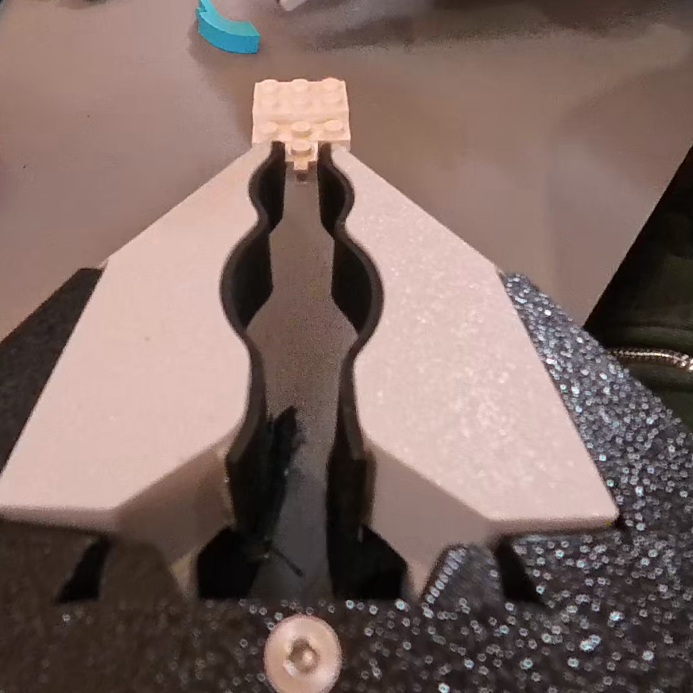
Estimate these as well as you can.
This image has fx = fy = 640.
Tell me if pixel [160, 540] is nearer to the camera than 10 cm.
Yes
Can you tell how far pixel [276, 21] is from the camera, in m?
Roughly 0.217 m.
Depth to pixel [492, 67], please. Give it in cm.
Somewhere near 23.4 cm.
